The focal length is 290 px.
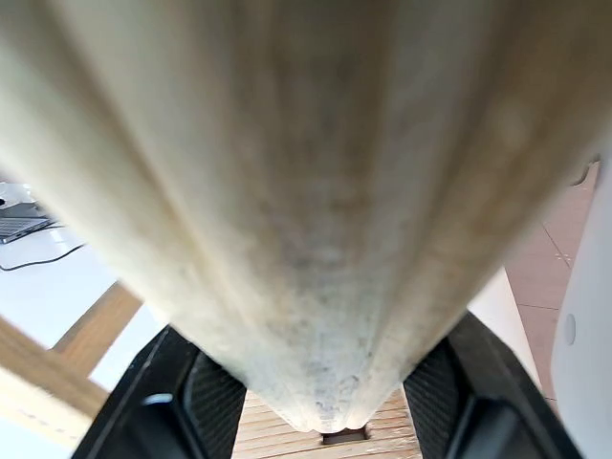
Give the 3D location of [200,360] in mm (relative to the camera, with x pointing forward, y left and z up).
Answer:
(61, 24, -24)

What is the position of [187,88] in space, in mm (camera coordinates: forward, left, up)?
(34, 15, 19)

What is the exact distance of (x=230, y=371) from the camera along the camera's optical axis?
0.068 meters

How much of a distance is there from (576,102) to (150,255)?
0.066 m

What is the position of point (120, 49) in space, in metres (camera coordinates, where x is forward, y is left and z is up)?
(0.032, 0.022, 0.022)

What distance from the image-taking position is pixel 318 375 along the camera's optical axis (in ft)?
0.216

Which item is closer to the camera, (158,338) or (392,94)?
(392,94)

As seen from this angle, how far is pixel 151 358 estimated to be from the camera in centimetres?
6.0

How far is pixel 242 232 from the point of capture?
0.149 ft

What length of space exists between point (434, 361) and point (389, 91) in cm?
5.5

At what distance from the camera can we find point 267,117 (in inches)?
1.39

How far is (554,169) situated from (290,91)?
0.039m

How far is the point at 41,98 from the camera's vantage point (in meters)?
0.035

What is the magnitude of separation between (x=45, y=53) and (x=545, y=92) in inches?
2.34

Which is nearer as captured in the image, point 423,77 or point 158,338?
point 423,77

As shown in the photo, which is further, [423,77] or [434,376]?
[434,376]

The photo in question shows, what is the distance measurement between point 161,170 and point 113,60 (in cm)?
1.3

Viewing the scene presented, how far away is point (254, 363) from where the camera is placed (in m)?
0.065

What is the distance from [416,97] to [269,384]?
67 mm

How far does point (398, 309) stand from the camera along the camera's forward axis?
0.056m

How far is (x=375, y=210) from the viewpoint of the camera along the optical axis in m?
0.043
